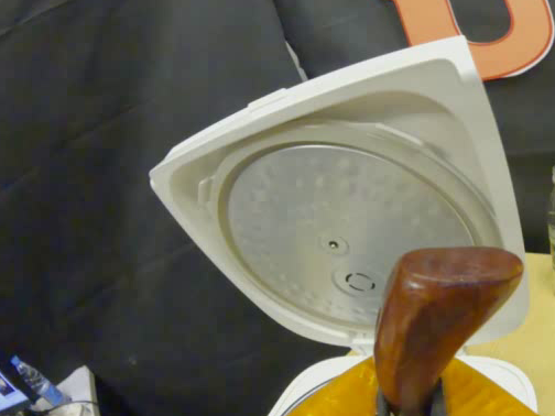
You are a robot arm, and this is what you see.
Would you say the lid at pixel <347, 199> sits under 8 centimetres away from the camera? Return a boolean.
false
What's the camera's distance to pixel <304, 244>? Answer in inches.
8.5 inches
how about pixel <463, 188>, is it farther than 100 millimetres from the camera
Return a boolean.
true
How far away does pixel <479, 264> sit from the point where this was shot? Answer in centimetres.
7.0 centimetres
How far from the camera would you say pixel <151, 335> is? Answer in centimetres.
96.3 centimetres
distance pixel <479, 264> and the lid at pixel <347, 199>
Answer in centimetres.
11.2 centimetres
